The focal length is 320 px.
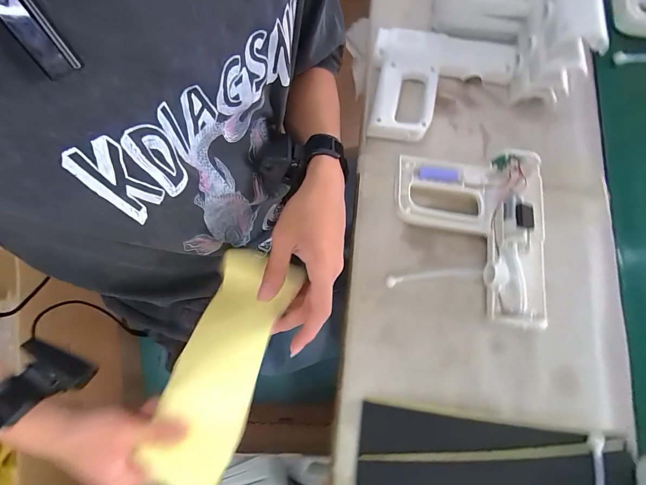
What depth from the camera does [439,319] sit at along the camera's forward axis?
1.308 ft

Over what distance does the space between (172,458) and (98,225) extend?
0.25 metres

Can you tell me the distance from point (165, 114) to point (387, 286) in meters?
0.30

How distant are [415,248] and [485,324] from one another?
0.13 m

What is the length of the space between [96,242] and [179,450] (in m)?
0.23

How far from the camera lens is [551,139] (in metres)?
0.46

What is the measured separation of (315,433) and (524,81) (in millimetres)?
824

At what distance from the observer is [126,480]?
31.6cm

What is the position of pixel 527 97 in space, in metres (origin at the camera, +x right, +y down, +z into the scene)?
(0.297, -0.210, 0.462)

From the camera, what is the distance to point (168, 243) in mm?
276

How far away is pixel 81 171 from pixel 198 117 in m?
0.10

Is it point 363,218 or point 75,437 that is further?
point 363,218

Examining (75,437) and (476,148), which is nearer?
(75,437)

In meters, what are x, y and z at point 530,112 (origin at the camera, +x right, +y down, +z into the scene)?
(0.305, -0.191, 0.467)

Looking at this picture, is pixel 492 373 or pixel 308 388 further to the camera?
pixel 308 388

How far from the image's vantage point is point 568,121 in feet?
1.51

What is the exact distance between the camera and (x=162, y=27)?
0.615 feet

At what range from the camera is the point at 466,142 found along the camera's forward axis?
1.505 feet

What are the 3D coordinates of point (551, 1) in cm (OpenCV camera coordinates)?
(27.6, -29.0, 38.3)

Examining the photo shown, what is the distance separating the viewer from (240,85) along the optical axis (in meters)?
0.26

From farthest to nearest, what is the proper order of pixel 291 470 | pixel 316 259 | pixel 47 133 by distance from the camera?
pixel 291 470
pixel 316 259
pixel 47 133

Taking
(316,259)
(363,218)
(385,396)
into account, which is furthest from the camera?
(363,218)

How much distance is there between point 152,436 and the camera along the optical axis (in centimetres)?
33.0
